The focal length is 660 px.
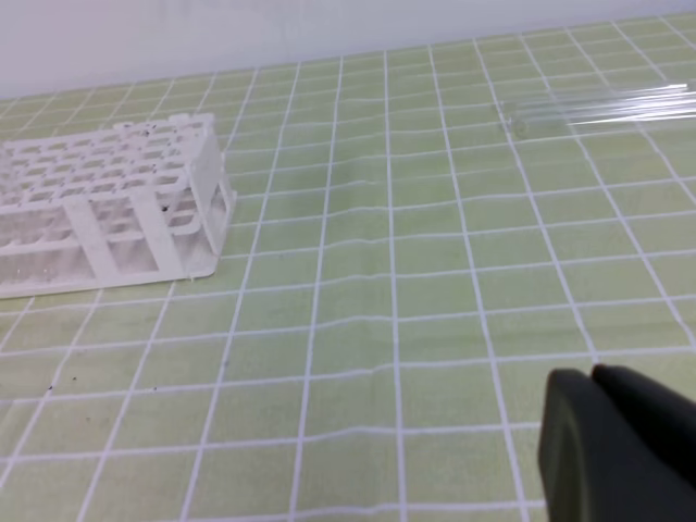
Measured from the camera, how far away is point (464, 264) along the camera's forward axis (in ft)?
1.311

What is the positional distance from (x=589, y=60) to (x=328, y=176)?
0.295 metres

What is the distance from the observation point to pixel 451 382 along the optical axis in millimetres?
325

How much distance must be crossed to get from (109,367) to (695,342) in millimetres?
306

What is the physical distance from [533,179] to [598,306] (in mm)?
140

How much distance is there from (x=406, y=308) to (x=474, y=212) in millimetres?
106

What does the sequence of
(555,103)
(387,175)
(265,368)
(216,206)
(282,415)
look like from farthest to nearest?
1. (555,103)
2. (387,175)
3. (216,206)
4. (265,368)
5. (282,415)

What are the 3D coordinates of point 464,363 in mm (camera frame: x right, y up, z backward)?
(65, -43, -334)

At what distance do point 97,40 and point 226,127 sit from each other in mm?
248

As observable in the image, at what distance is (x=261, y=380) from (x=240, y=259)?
0.117 metres

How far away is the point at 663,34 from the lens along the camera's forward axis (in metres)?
0.653

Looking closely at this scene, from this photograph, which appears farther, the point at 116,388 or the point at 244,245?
the point at 244,245

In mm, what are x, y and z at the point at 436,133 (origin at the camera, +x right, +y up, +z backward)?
(83, 121, -548)

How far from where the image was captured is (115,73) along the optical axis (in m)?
0.777

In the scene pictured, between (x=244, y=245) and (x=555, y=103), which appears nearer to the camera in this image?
(x=244, y=245)

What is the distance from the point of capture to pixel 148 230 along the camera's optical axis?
40.4cm

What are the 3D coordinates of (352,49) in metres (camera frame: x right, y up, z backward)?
(0.018, 0.257, -0.742)

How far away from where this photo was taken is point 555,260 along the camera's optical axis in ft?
1.280

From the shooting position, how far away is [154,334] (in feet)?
1.278

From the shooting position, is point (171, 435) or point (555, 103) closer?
point (171, 435)

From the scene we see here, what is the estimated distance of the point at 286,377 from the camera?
0.345 meters

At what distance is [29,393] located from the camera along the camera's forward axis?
36.5 centimetres

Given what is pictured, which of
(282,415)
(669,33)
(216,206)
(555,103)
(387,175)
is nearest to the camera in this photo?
(282,415)
